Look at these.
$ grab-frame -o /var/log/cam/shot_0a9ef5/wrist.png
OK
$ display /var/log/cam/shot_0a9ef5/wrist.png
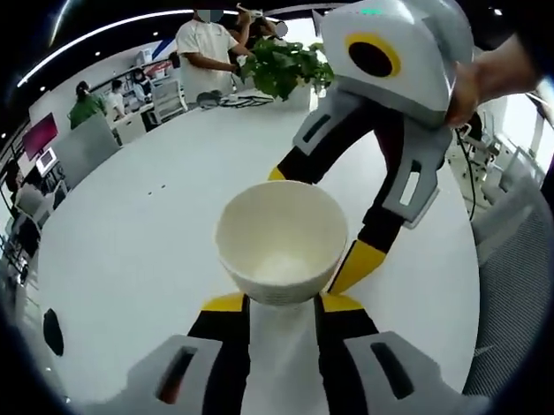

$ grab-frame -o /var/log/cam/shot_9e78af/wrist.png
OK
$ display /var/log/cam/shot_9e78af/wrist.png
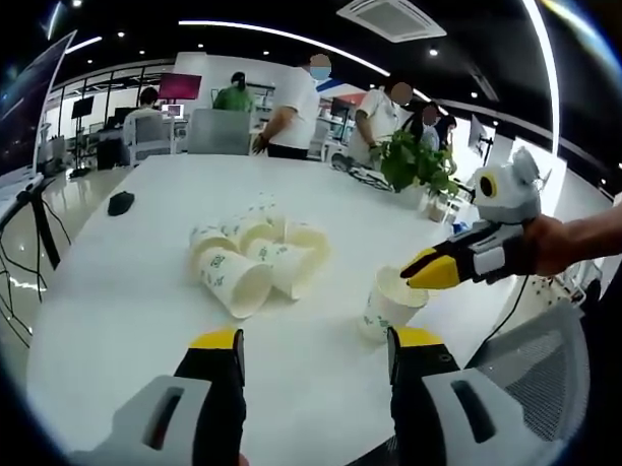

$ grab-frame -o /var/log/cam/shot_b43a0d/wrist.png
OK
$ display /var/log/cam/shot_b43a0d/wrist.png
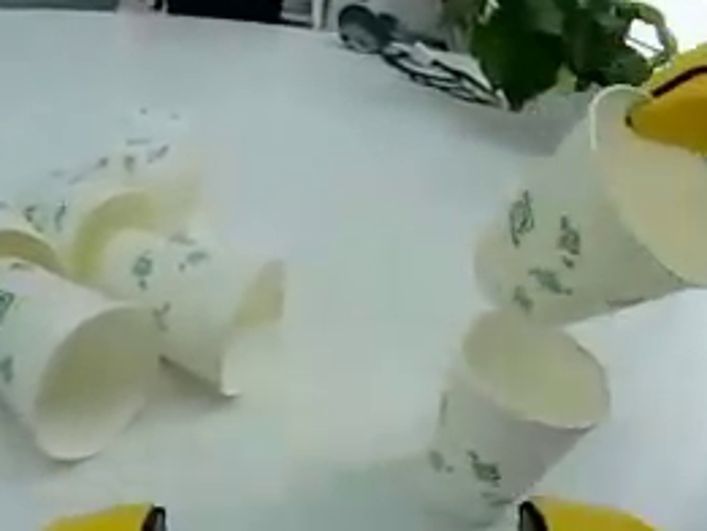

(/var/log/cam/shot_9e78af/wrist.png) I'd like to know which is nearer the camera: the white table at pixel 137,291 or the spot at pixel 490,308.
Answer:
Going with the white table at pixel 137,291.
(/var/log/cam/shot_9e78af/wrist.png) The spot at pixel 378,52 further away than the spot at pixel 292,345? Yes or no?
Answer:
yes
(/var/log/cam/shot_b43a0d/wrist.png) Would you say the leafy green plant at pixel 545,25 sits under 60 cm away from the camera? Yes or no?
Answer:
no
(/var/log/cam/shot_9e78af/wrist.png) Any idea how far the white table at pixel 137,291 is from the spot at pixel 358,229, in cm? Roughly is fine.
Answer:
roughly 49 cm
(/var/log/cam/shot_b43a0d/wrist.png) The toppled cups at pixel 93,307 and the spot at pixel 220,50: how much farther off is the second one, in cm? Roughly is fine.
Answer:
Just about 64 cm.
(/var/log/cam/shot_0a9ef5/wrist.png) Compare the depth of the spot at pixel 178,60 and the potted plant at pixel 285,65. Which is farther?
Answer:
The spot at pixel 178,60 is farther.
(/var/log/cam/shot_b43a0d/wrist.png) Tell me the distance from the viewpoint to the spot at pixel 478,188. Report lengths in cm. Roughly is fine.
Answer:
The depth is 63 cm.
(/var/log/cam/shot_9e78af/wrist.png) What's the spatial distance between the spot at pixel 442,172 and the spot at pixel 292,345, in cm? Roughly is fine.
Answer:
Just about 85 cm.
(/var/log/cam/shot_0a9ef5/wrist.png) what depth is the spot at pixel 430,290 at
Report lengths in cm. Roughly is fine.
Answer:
Depth: 16 cm.
